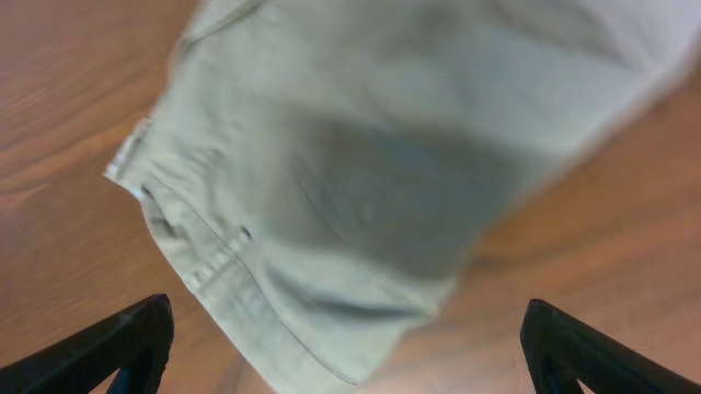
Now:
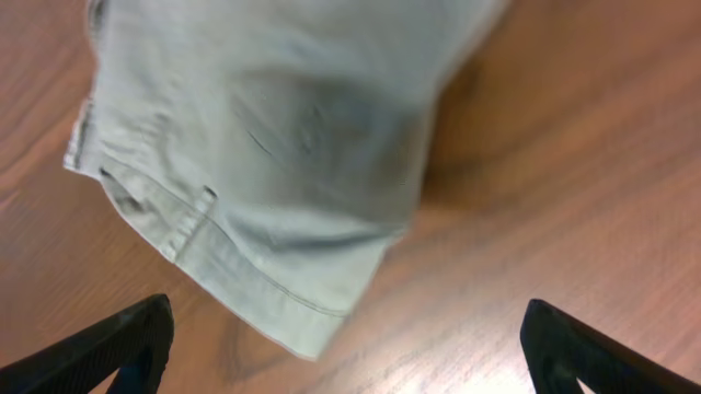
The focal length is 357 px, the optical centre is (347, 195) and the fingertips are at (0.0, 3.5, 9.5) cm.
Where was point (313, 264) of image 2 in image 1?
[339, 328]
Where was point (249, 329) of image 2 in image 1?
[253, 375]
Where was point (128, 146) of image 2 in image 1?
[177, 171]
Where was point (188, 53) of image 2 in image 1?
[260, 102]
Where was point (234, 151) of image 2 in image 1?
[284, 202]
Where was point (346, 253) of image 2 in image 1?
[374, 324]
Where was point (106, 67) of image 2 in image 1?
[178, 95]
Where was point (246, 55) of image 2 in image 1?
[317, 119]
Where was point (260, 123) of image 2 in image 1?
[318, 184]
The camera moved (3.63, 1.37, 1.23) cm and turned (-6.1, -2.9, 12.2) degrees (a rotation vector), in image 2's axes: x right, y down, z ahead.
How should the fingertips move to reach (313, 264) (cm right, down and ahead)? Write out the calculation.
Same point in image 1: (339, 328)
Lens distortion: small
Without the rotation = (339, 328) rotated by (6.1, 2.9, -12.2) degrees = (380, 284)
Parallax in x = 380 − 313 = 67 px
Pixels from centre = 380 − 347 = 33 px
Depth = (focal length × move right − pixels from centre × move ahead) ÷ parallax = (357 × 3.63 − 33 × 1.23) ÷ 67 = (1295.91 − 40.59) ÷ 67 = 1255.32 ÷ 67 = 18.7 cm
Right of the camera = (x − centre x) × depth ÷ focal length = (313 − 347) × 18.7 ÷ 357 = -1.8 cm
Down from the camera = (y − centre y) × depth ÷ focal length = (264 − 195) × 18.7 ÷ 357 = 3.6 cm
From the fingertips = (right, down, depth) − fingertips = (-1.8, 3.6, 18.7) − (0.0, 3.5, 9.5) = (-1.8, 0.1, 9.2) cm
Would the fingertips close on that exact spot? no
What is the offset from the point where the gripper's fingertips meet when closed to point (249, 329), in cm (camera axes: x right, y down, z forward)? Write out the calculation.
Same point in image 1: (253, 375)
Lens distortion: small
Without the rotation = (253, 375) rotated by (6.1, 2.9, -12.2) degrees = (310, 341)
Parallax in x = 310 − 249 = 61 px
Pixels from centre = 310 − 347 = -37 px
Depth = (focal length × move right − pixels from centre × move ahead) ÷ parallax = (357 × 3.63 − (-37) × 1.23) ÷ 61 = (1295.91 − (-45.51)) ÷ 61 = 1341.42 ÷ 61 = 22.0 cm
Right of the camera = (x − centre x) × depth ÷ focal length = (249 − 347) × 22.0 ÷ 357 = -6.0 cm
Down from the camera = (y − centre y) × depth ÷ focal length = (329 − 195) × 22.0 ÷ 357 = 8.3 cm
From the fingertips = (right, down, depth) − fingertips = (-6.0, 8.3, 22.0) − (0.0, 3.5, 9.5) = (-6.0, 4.8, 12.5) cm
Would the fingertips close on that exact spot? no
